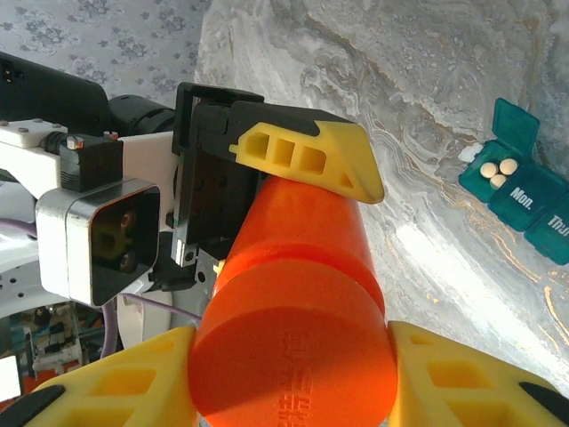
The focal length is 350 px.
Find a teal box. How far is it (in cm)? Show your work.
Position in the image: (534, 189)
Edges: (509, 177), (544, 212)
Apparent size = √((544 − 509)² + (212 − 177)²) = 49 px
Real size ≈ 3.0 cm
Depth = focal length × real size / apparent size = 350 × 3.0 / 49 = 21.4 cm
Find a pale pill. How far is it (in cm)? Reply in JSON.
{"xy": [489, 169], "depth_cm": 24.1}
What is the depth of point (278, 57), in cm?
44.1
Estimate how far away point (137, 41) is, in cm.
61.6
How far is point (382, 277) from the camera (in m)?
0.348
